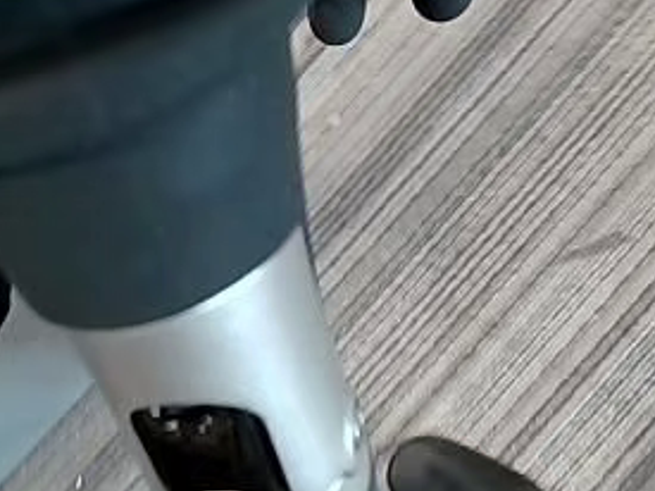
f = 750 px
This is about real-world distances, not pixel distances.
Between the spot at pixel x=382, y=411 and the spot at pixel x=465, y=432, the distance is 59 mm.
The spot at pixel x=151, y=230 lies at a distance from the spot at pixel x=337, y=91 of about 573 mm.
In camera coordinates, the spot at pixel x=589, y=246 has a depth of 564 mm.
